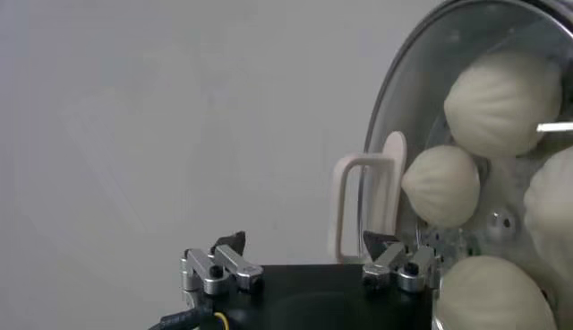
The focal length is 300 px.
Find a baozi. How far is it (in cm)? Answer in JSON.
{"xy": [504, 96], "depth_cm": 18.6}
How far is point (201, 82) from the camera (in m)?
0.531
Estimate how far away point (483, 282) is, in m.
0.197
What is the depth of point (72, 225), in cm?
54.3
